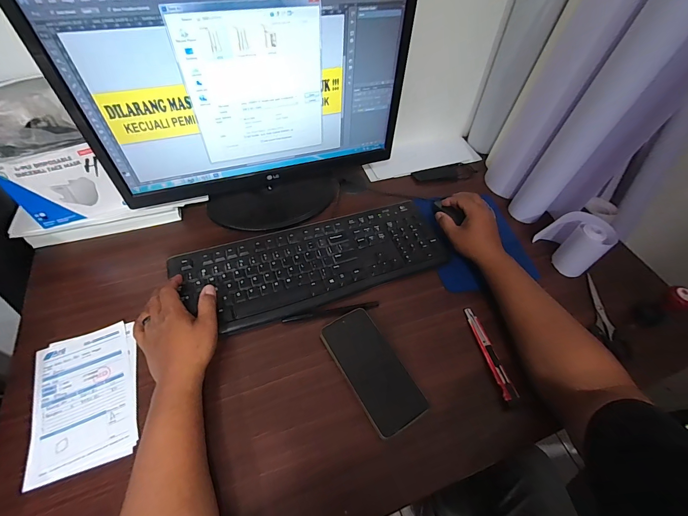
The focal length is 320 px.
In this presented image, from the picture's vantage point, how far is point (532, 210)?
0.64 metres

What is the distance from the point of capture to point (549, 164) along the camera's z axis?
566mm

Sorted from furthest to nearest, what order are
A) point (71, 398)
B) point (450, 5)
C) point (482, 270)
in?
1. point (450, 5)
2. point (482, 270)
3. point (71, 398)

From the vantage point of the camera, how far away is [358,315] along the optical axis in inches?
18.62

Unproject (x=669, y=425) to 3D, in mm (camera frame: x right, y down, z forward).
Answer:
(905, 467, 890)

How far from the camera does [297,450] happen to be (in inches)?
15.30

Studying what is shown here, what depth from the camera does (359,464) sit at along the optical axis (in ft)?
1.24

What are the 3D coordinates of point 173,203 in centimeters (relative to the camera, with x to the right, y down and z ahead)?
(-28.1, -9.1, 52.7)

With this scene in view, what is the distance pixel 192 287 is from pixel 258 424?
0.713 feet

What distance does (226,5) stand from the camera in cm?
35.1

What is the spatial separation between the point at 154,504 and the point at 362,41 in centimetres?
57.2

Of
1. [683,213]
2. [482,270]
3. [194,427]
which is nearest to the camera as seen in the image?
[194,427]

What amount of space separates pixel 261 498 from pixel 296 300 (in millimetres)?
241

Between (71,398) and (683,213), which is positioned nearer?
(71,398)

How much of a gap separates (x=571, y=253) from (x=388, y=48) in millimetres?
445

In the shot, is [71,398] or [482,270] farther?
[482,270]

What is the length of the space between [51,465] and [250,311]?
0.27 m

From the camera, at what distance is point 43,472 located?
35.3cm

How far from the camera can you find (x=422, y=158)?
2.873ft

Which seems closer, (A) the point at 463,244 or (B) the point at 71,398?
(B) the point at 71,398

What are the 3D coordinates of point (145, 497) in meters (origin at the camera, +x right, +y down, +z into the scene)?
(-0.185, 0.224, 0.298)

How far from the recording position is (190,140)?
17.63 inches

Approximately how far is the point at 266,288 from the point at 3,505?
35.2 centimetres
